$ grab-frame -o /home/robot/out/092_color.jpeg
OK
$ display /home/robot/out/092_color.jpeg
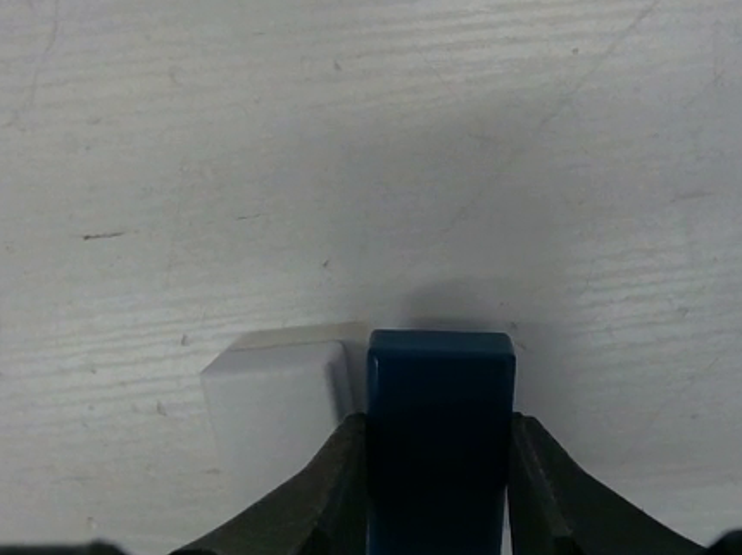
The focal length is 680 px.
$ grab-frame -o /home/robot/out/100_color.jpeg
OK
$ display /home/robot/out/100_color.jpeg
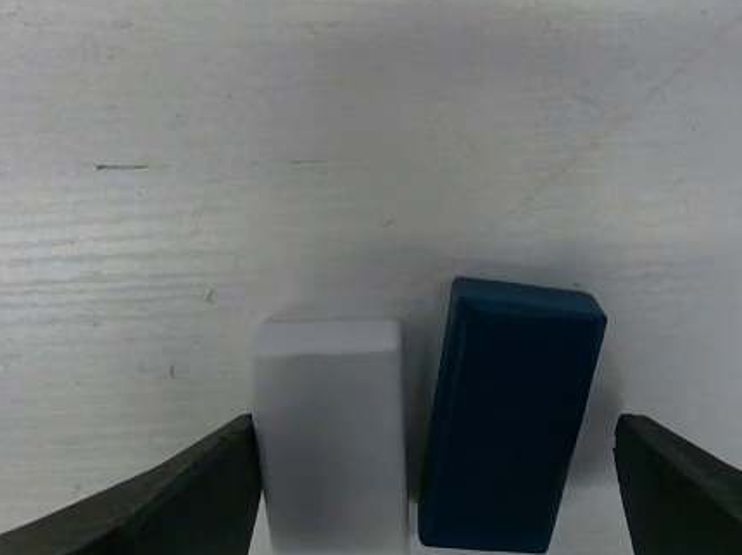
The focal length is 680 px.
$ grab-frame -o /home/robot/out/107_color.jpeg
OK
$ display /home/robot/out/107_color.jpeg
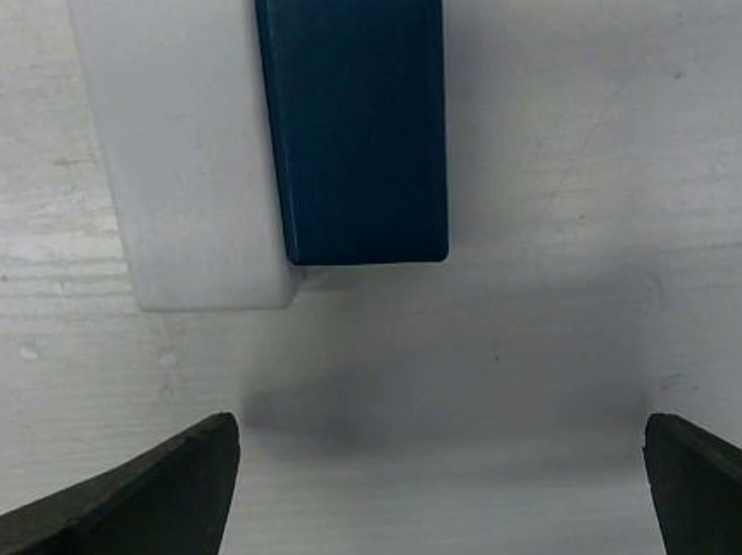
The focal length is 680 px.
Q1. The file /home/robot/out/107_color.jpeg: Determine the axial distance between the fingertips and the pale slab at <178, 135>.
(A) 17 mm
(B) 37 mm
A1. A

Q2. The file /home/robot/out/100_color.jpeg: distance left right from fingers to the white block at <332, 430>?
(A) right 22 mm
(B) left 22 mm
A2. B

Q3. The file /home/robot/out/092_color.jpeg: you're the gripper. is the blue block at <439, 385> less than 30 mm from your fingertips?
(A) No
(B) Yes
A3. B

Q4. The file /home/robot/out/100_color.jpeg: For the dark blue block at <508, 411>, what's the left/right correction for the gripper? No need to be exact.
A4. Right 13 mm.

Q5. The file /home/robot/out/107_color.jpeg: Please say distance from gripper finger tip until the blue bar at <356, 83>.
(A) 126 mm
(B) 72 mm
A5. B

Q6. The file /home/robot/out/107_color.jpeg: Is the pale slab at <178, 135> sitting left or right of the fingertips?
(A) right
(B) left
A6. B

